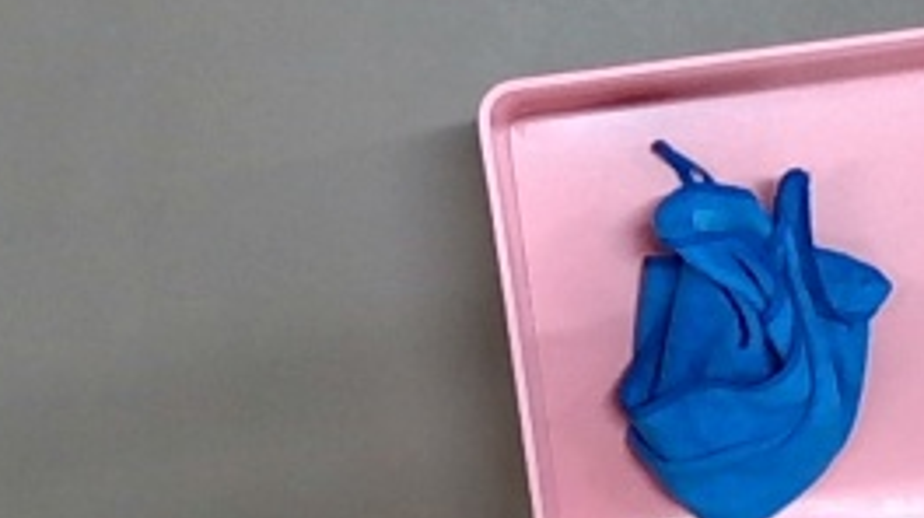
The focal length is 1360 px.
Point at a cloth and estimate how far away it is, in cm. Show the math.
Position in the image: (754, 320)
Endpoints: (636, 329), (864, 363)
Size in pixels = sqrt((864 - 636)^2 + (363 - 329)^2) = 231 px
Physical size: about 10.1 cm
Distance from the camera = focal length * physical size / size in pixels = 1360 * 10.1 / 231 = 59.5 cm
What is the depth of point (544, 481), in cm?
56.2
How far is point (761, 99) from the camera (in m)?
0.60
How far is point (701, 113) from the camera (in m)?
0.60
